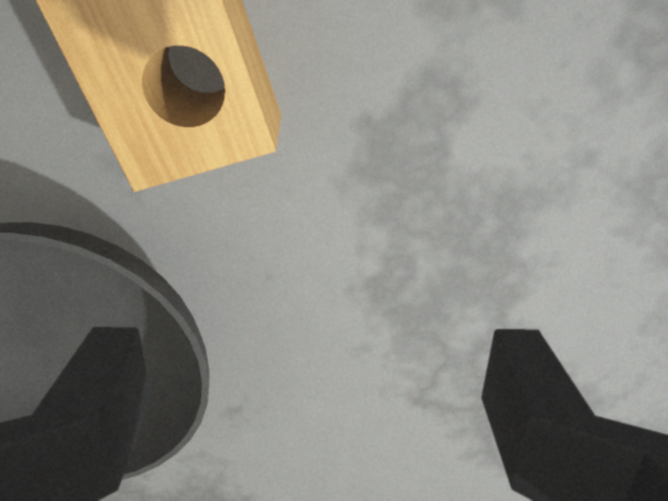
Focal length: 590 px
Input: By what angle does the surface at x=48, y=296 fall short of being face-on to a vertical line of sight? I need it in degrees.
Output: 0
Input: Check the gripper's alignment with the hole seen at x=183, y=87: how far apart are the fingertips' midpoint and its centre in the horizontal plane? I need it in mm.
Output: 48
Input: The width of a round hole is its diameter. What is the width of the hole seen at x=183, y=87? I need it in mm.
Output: 26
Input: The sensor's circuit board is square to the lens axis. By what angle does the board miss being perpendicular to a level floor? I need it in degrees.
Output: 59
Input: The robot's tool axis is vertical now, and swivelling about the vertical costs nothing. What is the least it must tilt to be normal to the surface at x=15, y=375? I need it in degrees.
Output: 33
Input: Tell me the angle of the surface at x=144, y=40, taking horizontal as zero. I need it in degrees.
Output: 0
